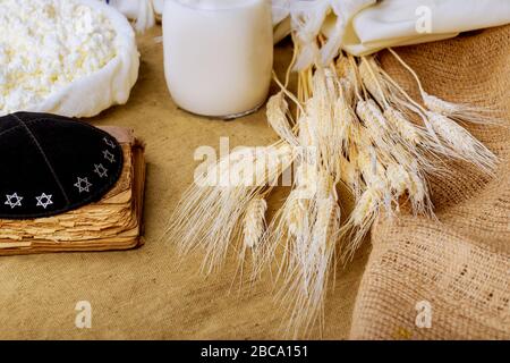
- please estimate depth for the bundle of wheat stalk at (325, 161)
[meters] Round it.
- approx. 0.82 m
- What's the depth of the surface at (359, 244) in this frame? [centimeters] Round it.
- approx. 78 cm
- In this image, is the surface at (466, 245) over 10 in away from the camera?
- yep
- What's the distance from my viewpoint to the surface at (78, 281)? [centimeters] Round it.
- approx. 75 cm
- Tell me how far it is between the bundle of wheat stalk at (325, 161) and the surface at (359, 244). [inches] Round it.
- approx. 3 in
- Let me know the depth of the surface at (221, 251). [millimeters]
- approx. 773 mm
